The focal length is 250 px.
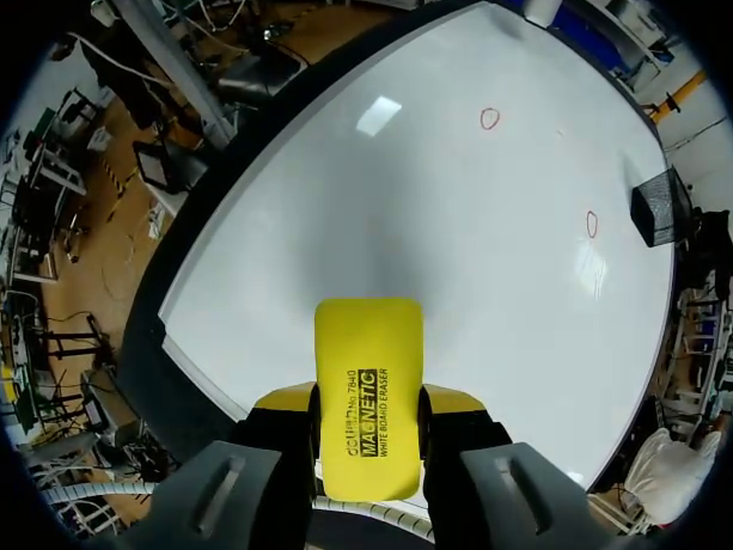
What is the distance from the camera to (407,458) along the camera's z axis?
3.25 inches

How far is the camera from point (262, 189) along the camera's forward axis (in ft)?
0.654

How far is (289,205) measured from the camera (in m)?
0.197

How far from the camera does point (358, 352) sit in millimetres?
96

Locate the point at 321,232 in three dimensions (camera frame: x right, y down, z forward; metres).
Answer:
(-0.036, -0.033, 0.193)

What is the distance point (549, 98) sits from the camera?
21.4 centimetres

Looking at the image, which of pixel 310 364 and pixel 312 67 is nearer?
pixel 310 364

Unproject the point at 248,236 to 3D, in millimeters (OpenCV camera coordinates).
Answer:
(-100, -33, 194)

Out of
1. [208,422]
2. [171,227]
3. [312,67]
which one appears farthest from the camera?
[312,67]

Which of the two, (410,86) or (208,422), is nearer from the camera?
(208,422)

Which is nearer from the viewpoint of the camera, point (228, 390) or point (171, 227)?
point (228, 390)

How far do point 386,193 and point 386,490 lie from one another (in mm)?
198

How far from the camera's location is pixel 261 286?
0.189m

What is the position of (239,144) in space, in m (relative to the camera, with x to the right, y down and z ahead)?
(-0.131, -0.135, 0.211)

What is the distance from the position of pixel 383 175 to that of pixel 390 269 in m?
0.080

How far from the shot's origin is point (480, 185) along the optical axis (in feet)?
0.645

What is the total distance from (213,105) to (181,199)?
0.381 metres

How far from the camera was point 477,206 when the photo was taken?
194mm

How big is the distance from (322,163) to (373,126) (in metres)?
0.061

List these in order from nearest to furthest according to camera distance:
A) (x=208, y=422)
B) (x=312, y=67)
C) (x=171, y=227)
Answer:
(x=208, y=422) → (x=171, y=227) → (x=312, y=67)

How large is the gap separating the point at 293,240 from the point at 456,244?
129mm

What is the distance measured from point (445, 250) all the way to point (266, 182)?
6.43 inches

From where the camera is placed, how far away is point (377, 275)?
18.9cm
